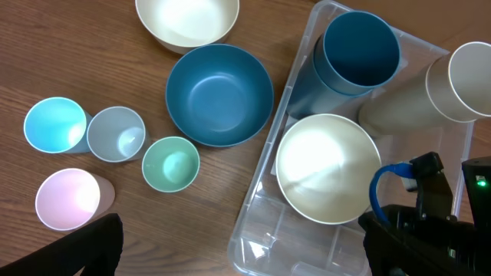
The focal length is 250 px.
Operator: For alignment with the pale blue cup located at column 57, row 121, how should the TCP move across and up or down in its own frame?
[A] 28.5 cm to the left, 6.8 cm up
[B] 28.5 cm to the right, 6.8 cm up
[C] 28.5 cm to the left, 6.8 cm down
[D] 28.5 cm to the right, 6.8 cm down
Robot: [C] 28.5 cm to the left, 6.8 cm down
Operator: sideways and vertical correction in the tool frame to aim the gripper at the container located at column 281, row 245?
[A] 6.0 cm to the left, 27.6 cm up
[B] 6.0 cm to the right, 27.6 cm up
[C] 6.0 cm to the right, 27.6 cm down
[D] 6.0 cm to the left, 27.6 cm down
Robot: [C] 6.0 cm to the right, 27.6 cm down
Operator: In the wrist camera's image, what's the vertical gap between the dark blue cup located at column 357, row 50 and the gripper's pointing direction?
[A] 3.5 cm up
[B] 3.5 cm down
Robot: [A] 3.5 cm up
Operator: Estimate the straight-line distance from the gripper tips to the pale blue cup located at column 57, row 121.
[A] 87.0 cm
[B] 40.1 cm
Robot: [B] 40.1 cm
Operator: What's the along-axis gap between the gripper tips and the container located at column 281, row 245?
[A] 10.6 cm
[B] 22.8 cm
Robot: [B] 22.8 cm
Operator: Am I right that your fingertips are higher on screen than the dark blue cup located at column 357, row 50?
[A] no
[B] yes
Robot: [A] no
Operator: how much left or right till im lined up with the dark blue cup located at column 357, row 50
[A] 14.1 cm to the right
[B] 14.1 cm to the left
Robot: [A] 14.1 cm to the right
